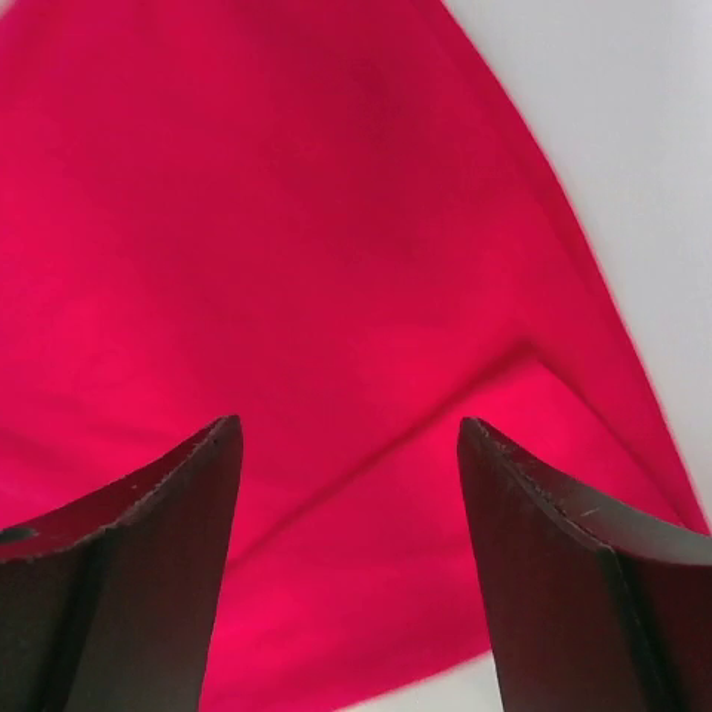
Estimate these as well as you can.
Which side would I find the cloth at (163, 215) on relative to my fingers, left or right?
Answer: left
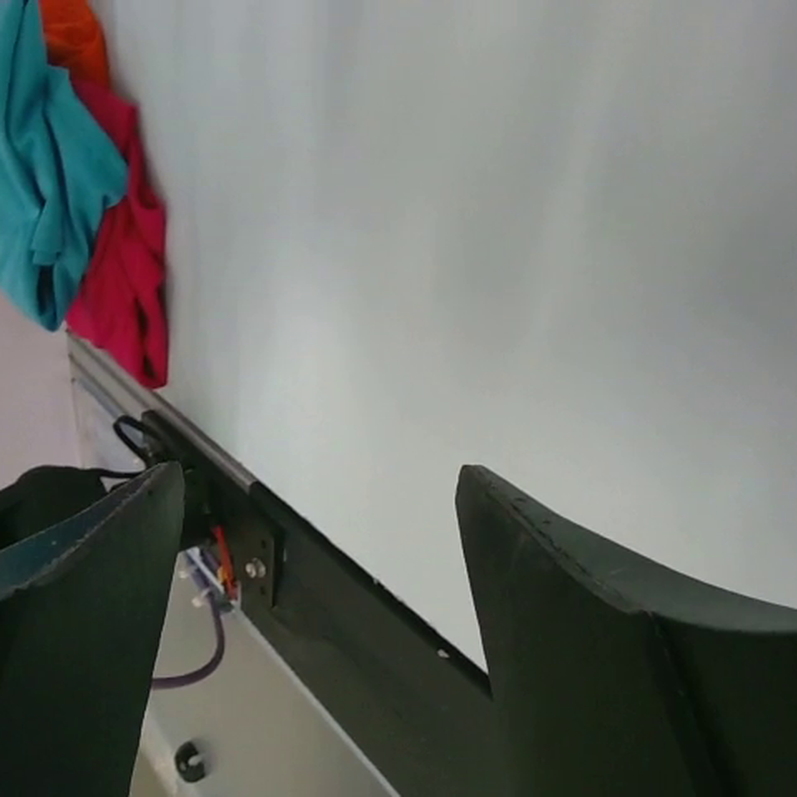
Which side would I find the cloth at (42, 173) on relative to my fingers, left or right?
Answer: left
